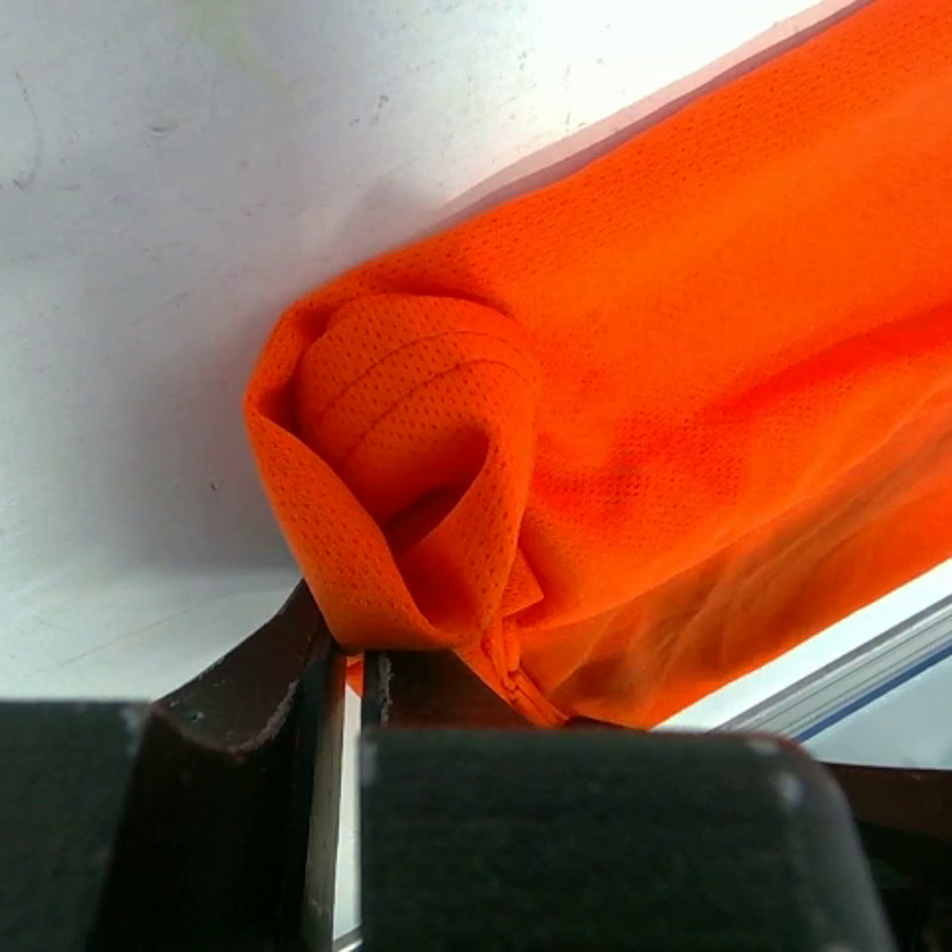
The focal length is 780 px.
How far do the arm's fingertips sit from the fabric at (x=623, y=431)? Around 5.6 centimeters to the fabric.
